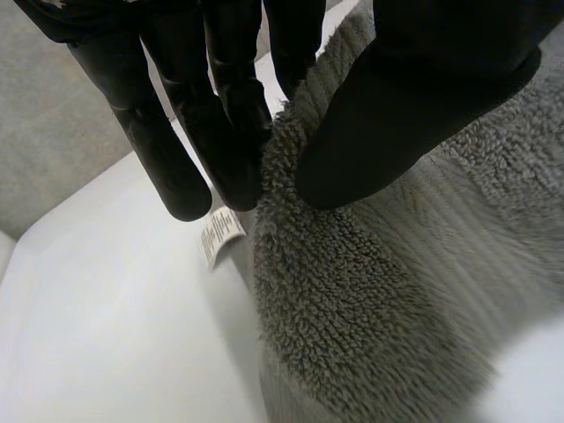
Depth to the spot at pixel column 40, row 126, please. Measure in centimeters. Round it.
54 cm
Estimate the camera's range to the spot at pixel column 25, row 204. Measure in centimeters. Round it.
57 cm
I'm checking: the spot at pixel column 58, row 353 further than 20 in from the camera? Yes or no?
no
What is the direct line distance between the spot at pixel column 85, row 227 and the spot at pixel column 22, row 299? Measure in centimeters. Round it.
11 cm
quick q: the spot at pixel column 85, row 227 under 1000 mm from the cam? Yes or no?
yes
